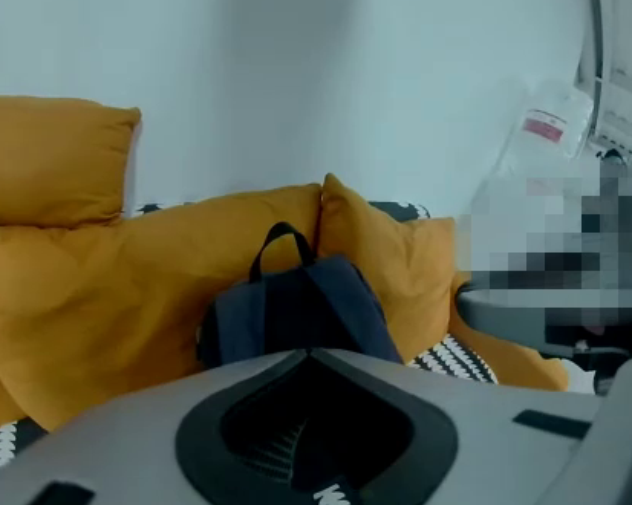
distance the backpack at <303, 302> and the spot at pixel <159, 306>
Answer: Approx. 6.0 inches
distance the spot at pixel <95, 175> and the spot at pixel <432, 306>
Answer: Approx. 25.1 inches
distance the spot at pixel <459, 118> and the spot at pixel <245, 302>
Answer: Approx. 30.1 inches
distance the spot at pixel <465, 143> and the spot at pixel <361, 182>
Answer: Approx. 18.0 inches
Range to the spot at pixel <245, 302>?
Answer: Approx. 8.3 inches
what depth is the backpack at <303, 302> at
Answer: Approx. 9.1 inches
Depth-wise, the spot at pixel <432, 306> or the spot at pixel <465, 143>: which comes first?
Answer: The spot at pixel <432, 306>
